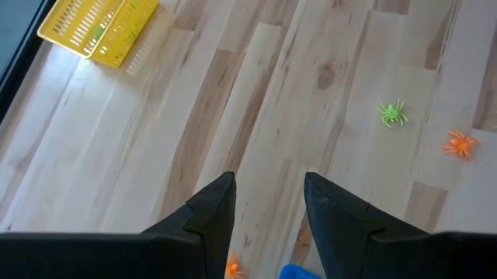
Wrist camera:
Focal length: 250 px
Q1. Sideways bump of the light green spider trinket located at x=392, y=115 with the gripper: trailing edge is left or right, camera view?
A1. left

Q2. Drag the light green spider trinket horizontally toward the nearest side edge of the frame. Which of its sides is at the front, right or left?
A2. right

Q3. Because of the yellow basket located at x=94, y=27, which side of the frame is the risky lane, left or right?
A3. left

